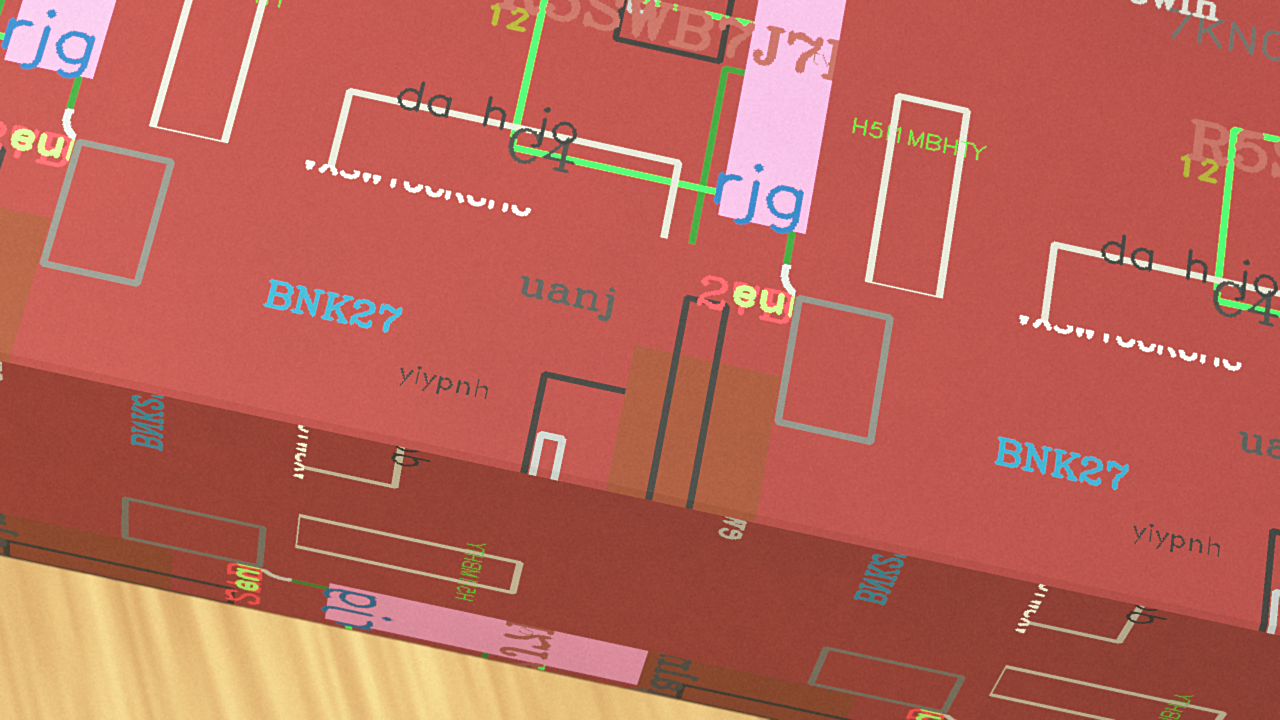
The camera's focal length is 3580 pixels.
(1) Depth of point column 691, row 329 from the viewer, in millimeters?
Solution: 466 mm.
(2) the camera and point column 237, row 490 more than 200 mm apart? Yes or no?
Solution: Yes.
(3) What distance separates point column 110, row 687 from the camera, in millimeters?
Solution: 496 mm.
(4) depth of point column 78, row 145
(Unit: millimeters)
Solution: 467 mm.
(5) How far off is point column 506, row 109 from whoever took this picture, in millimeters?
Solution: 478 mm.
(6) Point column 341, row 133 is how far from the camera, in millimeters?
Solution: 473 mm.
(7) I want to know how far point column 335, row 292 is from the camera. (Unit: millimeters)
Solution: 462 mm.
